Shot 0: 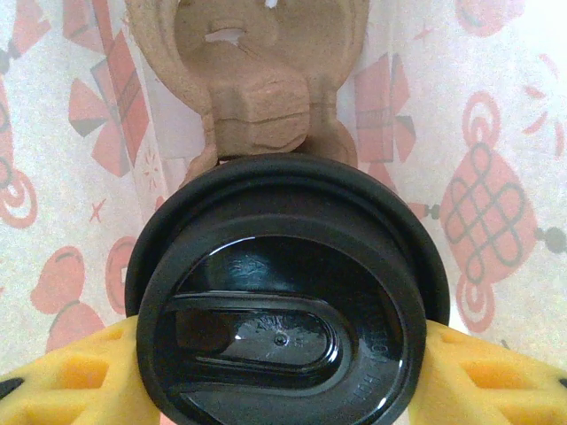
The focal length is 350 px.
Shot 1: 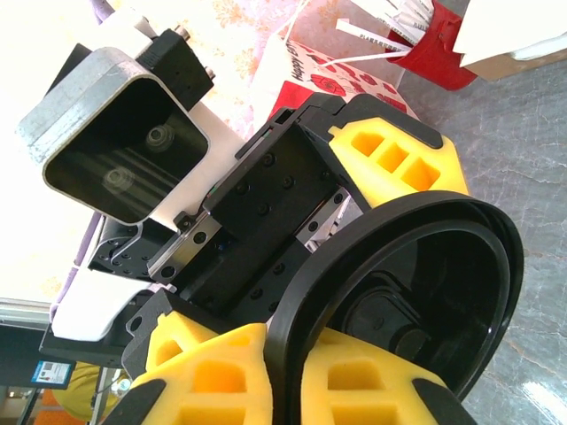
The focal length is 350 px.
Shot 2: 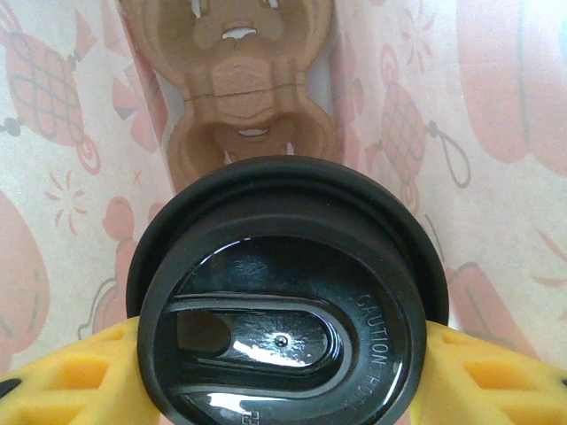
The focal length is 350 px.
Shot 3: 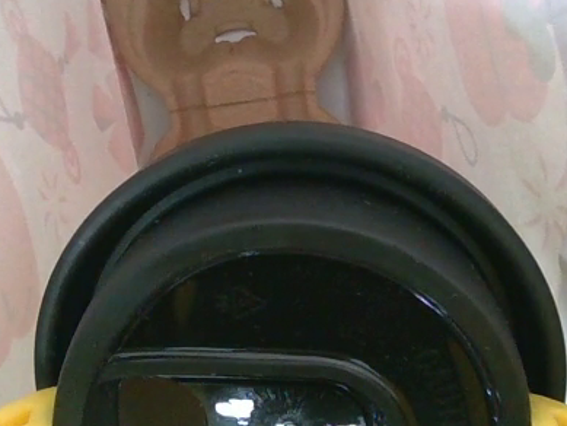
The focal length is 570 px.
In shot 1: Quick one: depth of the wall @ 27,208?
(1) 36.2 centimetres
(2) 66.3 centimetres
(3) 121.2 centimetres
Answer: (2)
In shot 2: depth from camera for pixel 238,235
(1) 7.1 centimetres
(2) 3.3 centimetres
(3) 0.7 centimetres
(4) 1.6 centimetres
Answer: (1)
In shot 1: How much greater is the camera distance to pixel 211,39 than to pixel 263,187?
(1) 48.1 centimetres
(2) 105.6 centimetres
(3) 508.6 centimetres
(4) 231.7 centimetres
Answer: (1)
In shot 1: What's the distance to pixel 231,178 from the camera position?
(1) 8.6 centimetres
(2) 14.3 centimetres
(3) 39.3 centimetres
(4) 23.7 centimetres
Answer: (2)
